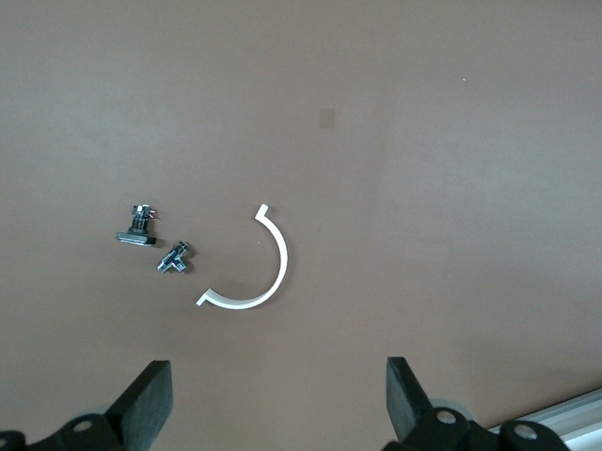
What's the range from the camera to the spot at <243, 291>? 595 millimetres
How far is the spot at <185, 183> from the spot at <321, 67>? 280 millimetres
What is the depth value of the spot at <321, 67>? 556 millimetres
